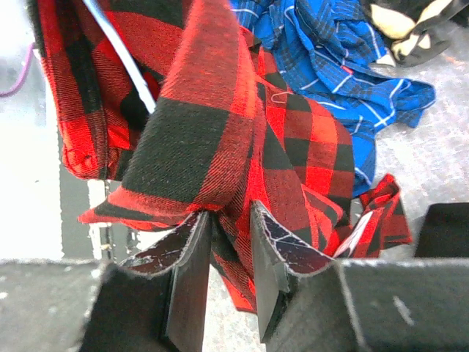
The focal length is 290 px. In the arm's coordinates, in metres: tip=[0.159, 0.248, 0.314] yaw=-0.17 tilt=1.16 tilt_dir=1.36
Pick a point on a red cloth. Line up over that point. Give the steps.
Red cloth: at (230, 139)
Where the gripper would land: (230, 209)
Error right in the image ≈ -0.003 m
Error up in the image ≈ 0.025 m
Image right, in the arm's axes = (cos(yaw), sin(yaw)) = (cos(-0.17), sin(-0.17)) = (0.986, -0.169)
Image up, in the arm's axes = (-sin(yaw), cos(yaw)) = (0.169, 0.986)
Move = error right × image right + error up × image up = -0.003 × (0.986, -0.169) + 0.025 × (0.169, 0.986) = (0.001, 0.025) m
Target = tip + move = (0.159, 0.248) + (0.001, 0.025) = (0.160, 0.273) m
Length of the move = √(0.001² + 0.025²) = 0.025 m
Lined up before moving (within 0.02 m)? 0.025 ≥ 0.02, so no
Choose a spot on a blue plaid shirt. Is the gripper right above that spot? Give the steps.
Blue plaid shirt: at (323, 43)
Where the gripper would land: (230, 209)
Error right in the image ≈ 0.178 m
Error up in the image ≈ 0.319 m
Image right, in the arm's axes = (cos(yaw), sin(yaw)) = (cos(-0.17), sin(-0.17)) = (0.986, -0.169)
Image up, in the arm's axes = (-sin(yaw), cos(yaw)) = (0.169, 0.986)
Move = error right × image right + error up × image up = 0.178 × (0.986, -0.169) + 0.319 × (0.169, 0.986) = (0.229, 0.284) m
Target = tip + move = (0.159, 0.248) + (0.229, 0.284) = (0.388, 0.532) m
Length of the move = √(0.229² + 0.284²) = 0.365 m
Lined up (within 0.02 m)? 0.365 ≥ 0.02, so no
